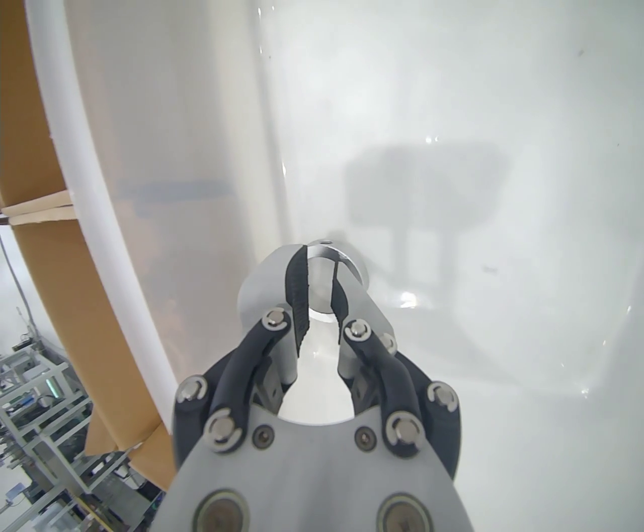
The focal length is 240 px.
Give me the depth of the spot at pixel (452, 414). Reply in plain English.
Depth: 66 mm.
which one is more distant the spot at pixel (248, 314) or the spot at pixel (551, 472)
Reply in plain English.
The spot at pixel (551, 472).
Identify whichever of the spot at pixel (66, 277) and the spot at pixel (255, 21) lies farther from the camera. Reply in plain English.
The more distant is the spot at pixel (66, 277).
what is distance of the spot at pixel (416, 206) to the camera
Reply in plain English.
122 mm, roughly.
